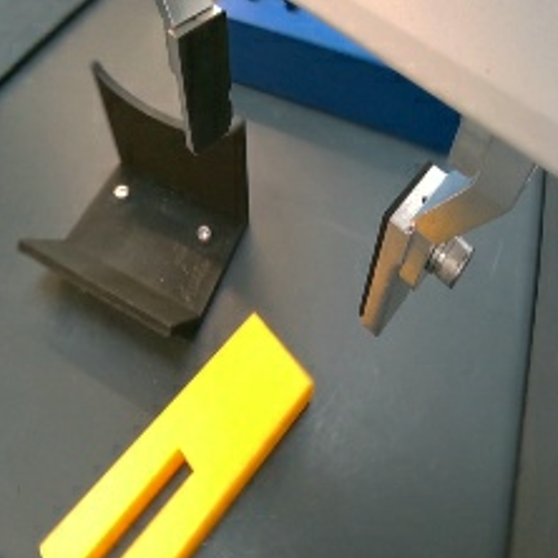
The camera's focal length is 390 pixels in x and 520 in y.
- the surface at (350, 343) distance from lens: 27 cm
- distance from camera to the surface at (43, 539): 21 cm
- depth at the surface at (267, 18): 34 cm
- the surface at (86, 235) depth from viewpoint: 29 cm
